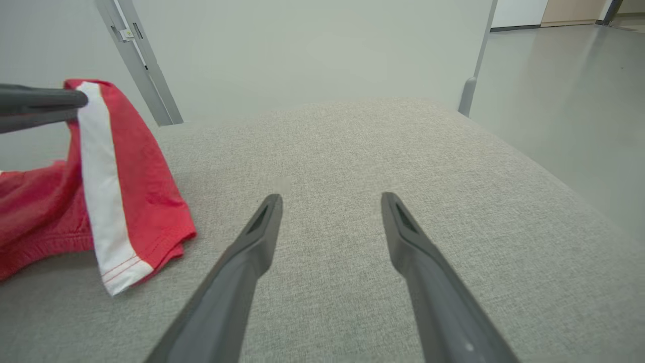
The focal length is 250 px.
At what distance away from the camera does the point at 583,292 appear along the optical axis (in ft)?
0.53

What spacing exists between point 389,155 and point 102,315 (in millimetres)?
286

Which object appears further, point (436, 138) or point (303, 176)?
point (436, 138)

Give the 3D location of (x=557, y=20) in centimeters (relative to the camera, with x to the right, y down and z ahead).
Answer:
(316.2, -214.8, 313.0)

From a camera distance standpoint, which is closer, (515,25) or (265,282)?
(265,282)

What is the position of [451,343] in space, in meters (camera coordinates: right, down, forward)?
(0.029, 0.036, 0.054)

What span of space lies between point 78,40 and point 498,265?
0.90 metres

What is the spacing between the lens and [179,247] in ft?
0.63

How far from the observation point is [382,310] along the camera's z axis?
161mm

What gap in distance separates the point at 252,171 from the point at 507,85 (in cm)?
248.4

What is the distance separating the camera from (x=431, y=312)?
0.06 meters

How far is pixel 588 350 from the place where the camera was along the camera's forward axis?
0.14 meters

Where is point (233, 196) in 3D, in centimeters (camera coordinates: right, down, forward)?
(-8.7, 1.5, 24.4)

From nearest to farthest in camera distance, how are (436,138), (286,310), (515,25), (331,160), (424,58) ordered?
1. (286,310)
2. (331,160)
3. (436,138)
4. (424,58)
5. (515,25)

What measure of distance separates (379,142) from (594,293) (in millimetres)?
225

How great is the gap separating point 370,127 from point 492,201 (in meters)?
0.17

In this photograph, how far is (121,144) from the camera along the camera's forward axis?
0.18 meters

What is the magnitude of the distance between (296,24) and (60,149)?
570mm

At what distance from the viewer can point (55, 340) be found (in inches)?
6.00

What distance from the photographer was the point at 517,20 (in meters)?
3.10

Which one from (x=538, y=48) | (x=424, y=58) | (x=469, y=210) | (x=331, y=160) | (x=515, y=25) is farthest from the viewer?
(x=515, y=25)

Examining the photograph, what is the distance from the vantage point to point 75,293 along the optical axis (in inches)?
6.90

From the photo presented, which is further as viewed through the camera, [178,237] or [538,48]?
[538,48]
